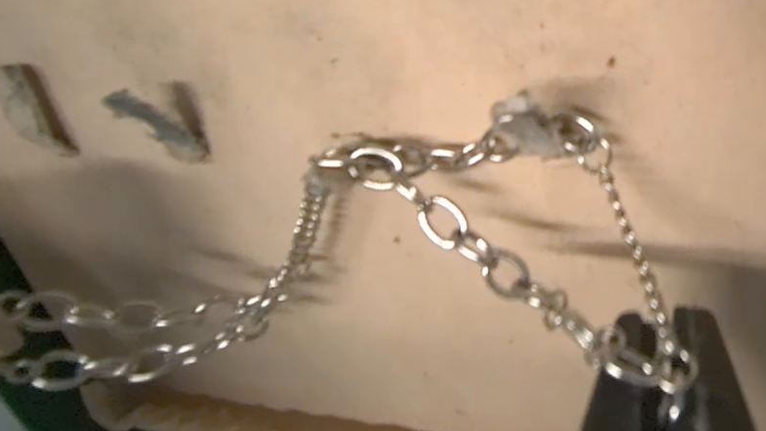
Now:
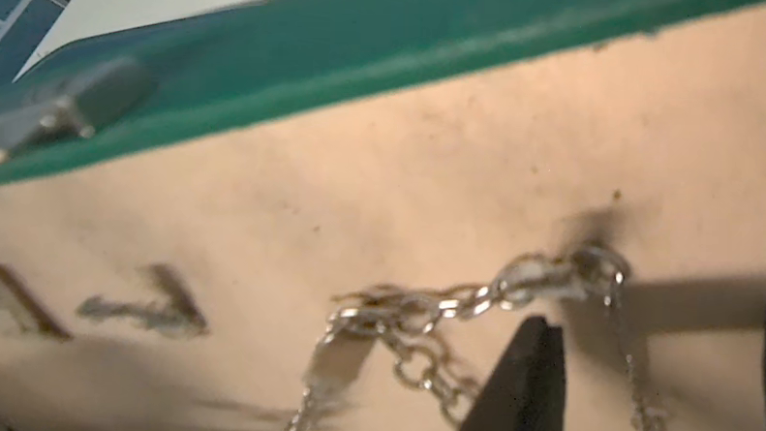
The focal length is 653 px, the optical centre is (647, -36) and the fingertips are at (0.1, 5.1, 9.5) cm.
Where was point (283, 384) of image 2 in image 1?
[275, 233]
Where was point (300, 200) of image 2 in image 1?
[325, 28]
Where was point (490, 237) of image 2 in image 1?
[489, 88]
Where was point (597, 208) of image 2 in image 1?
[592, 73]
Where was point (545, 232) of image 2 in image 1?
[541, 87]
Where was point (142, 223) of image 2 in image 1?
[175, 33]
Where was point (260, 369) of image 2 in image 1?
[256, 211]
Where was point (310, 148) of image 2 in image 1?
out of view
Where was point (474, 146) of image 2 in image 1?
out of view
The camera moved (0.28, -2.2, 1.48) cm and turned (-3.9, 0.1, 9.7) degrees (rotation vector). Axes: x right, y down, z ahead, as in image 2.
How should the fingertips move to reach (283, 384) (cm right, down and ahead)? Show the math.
In image 1: (275, 233)
Lens distortion: small
With the camera's turn undone = (275, 233) rotated by (3.9, -0.1, -9.7) degrees = (330, 239)
Disparity in y = 239 − 384 = -145 px
Pixels from centre = 239 − (-36) = 275 px
Depth = (focal length × move down − pixels from centre × move ahead) ÷ disparity = (653 × (-2.2) − 275 × 1.48) ÷ (-145) = (-1436.6 − 407) ÷ (-145) = -1843.6 ÷ (-145) = 12.7 cm
Right of the camera ≈ -7.1 cm
Down from the camera ≈ 7.6 cm
From the fingertips = (right, down, depth) − fingertips = (-7.1, 7.6, 12.7) − (0.1, 5.1, 9.5) = (-7.2, 2.5, 3.2) cm
Between the fingers? no
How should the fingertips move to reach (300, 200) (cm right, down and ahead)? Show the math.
In image 1: (325, 28)
Lens distortion: small
With the camera's turn undone = (325, 28) rotated by (3.9, -0.1, -9.7) degrees = (337, 37)
Disparity in y = 37 − 200 = -163 px
Pixels from centre = 37 − (-36) = 73 px
Depth = (focal length × move down − pixels from centre × move ahead) ÷ disparity = (653 × (-2.2) − 73 × 1.48) ÷ (-163) = (-1436.6 − 108.04) ÷ (-163) = -1544.64 ÷ (-163) = 9.5 cm
Right of the camera ≈ -5.1 cm
Down from the camera ≈ 3.2 cm
From the fingertips = (right, down, depth) − fingertips = (-5.1, 3.2, 9.5) − (0.1, 5.1, 9.5) = (-5.2, -1.9, 0.0) cm
Between the fingers? no
